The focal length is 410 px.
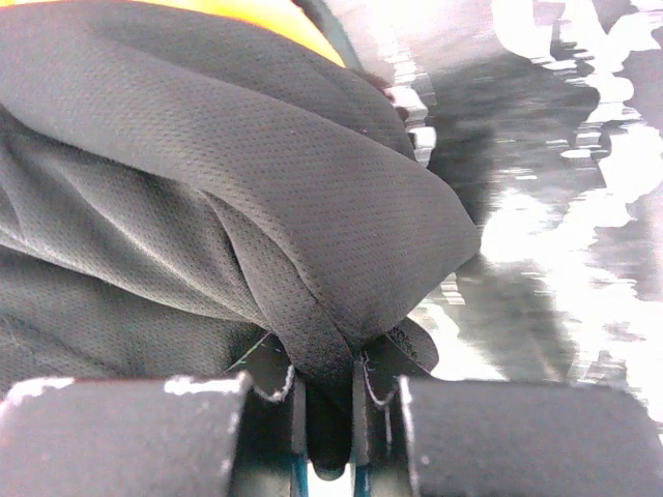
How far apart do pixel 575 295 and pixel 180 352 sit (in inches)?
6.99

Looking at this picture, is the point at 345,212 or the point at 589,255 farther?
the point at 589,255

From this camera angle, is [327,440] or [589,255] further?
[589,255]

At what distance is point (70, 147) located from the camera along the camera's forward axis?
0.131m

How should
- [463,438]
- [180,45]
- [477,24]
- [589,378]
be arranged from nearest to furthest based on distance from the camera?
1. [463,438]
2. [180,45]
3. [477,24]
4. [589,378]

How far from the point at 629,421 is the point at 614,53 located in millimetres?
190

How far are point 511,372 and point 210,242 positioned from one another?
169mm

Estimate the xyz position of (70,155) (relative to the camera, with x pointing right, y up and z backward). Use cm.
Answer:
(-8.6, 3.1, -13.0)

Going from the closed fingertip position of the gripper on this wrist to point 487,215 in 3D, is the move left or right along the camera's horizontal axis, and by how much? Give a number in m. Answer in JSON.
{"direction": "right", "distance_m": 0.075}

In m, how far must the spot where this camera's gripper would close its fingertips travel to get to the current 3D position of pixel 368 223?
0.042

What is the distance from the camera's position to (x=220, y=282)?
0.407 feet

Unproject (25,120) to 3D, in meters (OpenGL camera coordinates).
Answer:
(-0.099, 0.042, -0.128)

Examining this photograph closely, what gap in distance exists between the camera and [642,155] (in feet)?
0.564

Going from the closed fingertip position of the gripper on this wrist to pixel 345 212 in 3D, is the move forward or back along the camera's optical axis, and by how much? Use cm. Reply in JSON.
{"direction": "back", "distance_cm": 3.3}

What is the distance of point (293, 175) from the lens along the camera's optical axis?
10.9 centimetres

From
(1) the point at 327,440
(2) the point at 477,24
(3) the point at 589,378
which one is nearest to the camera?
(1) the point at 327,440

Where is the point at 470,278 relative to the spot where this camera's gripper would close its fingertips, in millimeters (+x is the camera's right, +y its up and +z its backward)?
(70, 7, -56)

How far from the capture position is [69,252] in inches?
5.21

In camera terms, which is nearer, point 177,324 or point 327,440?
point 327,440

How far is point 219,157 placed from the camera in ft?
0.335

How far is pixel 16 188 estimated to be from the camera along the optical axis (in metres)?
0.133

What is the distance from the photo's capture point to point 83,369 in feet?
0.470

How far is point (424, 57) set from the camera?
18.7cm

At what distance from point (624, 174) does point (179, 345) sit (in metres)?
0.196

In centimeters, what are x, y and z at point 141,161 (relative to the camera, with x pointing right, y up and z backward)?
(-5.3, 2.5, -11.0)

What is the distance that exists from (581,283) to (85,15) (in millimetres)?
224

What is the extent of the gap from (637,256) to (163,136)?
0.199 meters
